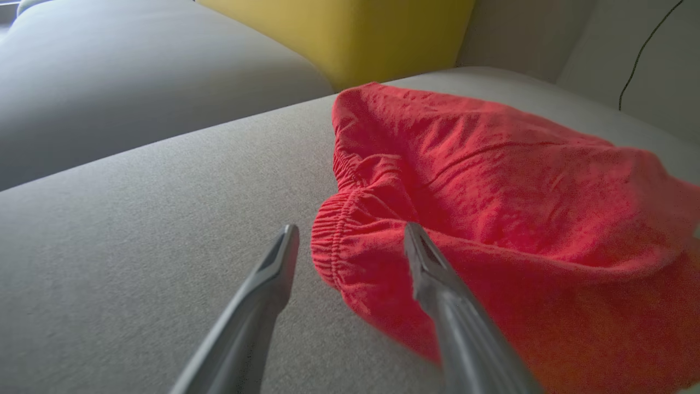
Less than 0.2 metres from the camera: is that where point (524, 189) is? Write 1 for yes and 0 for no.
1

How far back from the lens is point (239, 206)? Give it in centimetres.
About 19.6 centimetres

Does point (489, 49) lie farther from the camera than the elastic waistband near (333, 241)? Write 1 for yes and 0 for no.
1

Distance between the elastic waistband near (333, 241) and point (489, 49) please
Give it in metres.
About 0.616 metres

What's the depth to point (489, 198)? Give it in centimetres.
About 14.7 centimetres

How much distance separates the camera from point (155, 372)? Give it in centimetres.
About 11.6 centimetres

